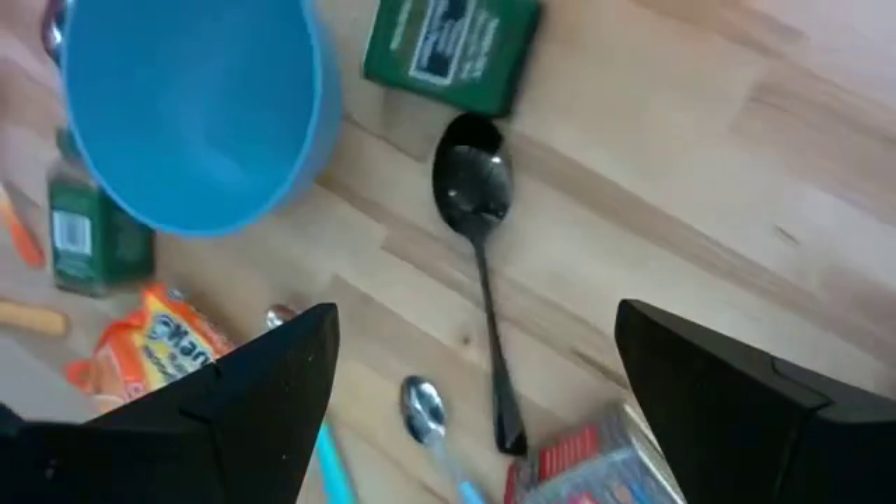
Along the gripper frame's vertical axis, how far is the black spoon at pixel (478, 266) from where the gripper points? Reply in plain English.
Move the gripper 4.7 cm down.
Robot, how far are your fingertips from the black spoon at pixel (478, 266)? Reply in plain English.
That's about 15.8 cm.
